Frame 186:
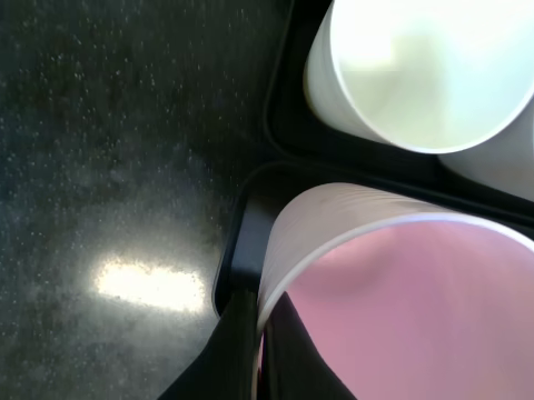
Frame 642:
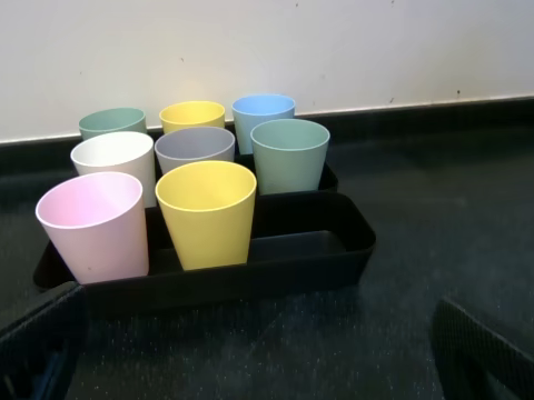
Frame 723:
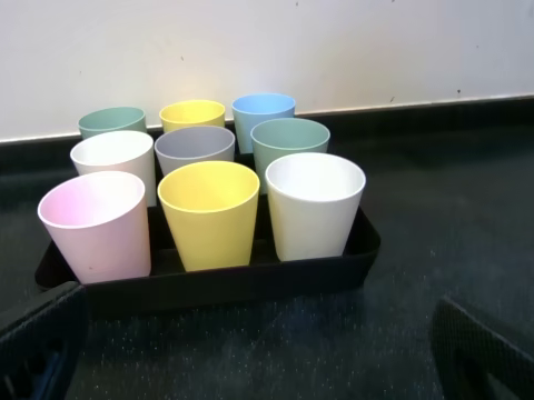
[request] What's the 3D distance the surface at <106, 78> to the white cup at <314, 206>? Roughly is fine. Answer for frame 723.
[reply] Approximately 327 mm.
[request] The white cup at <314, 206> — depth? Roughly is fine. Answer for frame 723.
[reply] Estimated at 247 mm.
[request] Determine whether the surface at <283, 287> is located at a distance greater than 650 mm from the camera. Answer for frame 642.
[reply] no
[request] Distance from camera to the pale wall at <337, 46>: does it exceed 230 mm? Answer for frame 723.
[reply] yes
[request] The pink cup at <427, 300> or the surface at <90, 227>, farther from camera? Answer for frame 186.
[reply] It would be the surface at <90, 227>.
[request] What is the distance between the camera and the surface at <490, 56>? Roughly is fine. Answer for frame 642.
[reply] 507 mm from the camera.
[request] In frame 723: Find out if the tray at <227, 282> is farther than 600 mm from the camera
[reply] no
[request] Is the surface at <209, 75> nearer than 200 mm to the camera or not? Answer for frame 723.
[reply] no
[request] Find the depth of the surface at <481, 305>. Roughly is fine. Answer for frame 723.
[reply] It's about 285 mm away.
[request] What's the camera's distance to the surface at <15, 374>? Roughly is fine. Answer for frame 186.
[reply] The depth is 198 mm.
